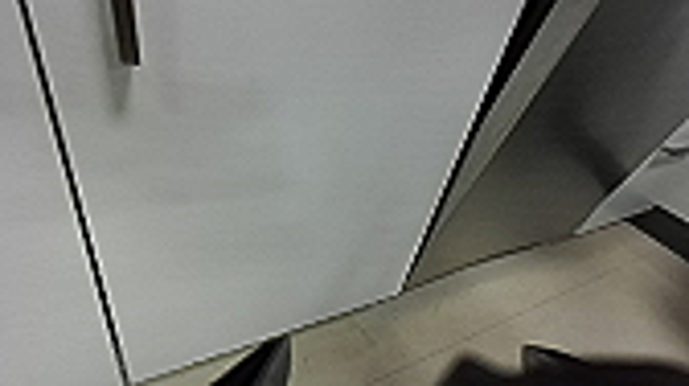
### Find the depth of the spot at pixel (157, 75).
approx. 12.0 inches

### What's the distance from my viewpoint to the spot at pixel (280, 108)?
approx. 14.9 inches

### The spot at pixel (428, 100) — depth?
approx. 18.2 inches

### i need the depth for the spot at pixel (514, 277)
approx. 39.8 inches

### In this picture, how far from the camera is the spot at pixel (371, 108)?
approx. 17.0 inches

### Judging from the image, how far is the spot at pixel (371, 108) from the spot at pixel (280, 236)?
approx. 8.0 inches

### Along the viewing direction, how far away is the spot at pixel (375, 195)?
approx. 20.7 inches

